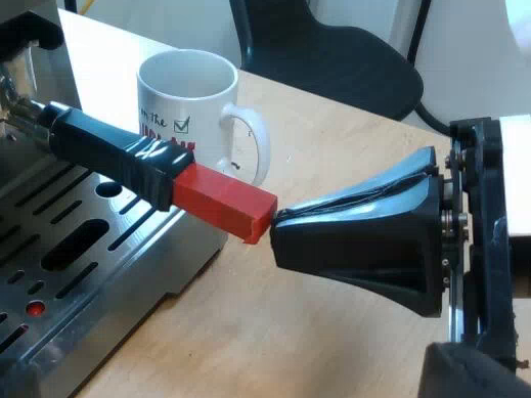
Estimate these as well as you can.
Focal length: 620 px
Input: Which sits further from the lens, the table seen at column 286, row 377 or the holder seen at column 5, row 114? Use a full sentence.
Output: Between the holder seen at column 5, row 114 and the table seen at column 286, row 377, the greater distance from the camera belongs to the table.
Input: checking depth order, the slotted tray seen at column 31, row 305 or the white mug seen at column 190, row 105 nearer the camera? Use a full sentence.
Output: Checking the slotted tray seen at column 31, row 305 against the white mug seen at column 190, row 105, the one with less depth is the slotted tray.
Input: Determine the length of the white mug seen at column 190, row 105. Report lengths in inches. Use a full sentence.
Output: Physically, the white mug seen at column 190, row 105 is about 4.6 inches in length.
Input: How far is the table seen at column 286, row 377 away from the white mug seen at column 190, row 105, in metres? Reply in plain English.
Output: Straight-line distance, the table seen at column 286, row 377 to the white mug seen at column 190, row 105: 0.212 metres.
